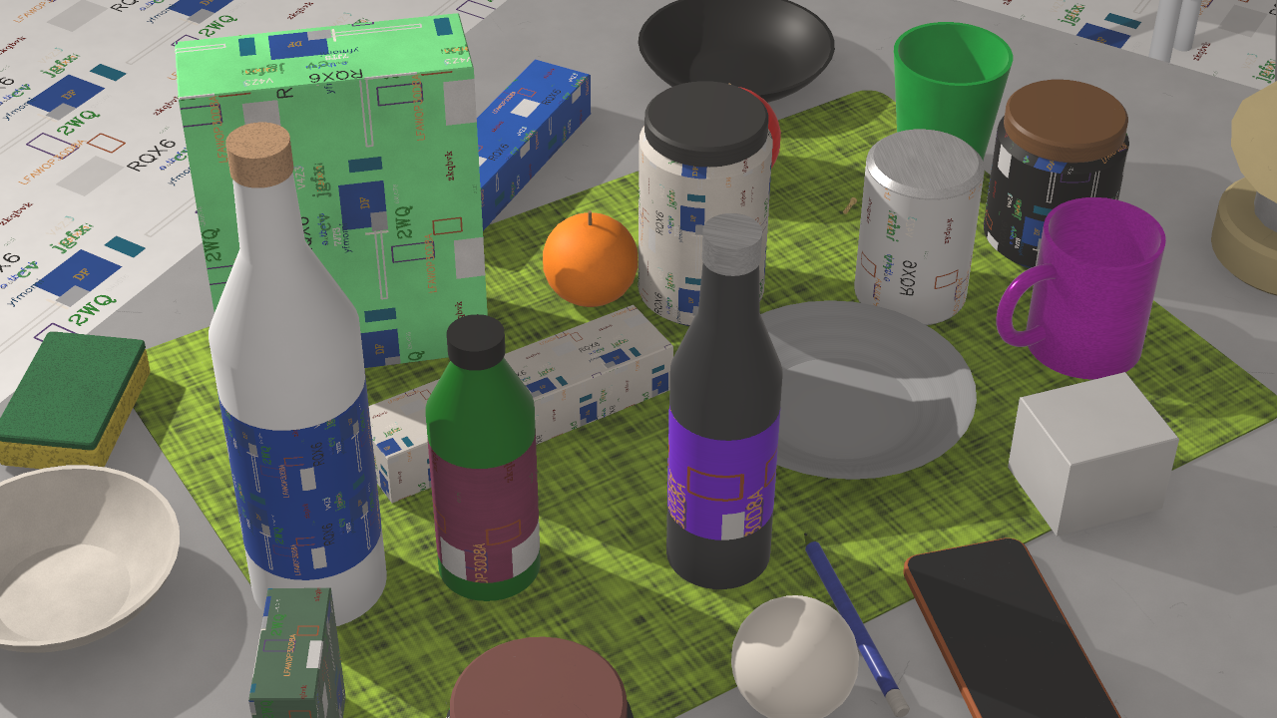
the bottle at pixel [483, 467] depth (from camera): 3.5 ft
the plate at pixel [865, 390] z distance from camera: 4.2 ft
the bowl at pixel [79, 554] camera range: 3.8 ft
distance from the spot at pixel [546, 383] to the box at pixel [354, 165]: 0.6 ft
the spot at pixel [1192, 515] camera distance: 3.9 ft
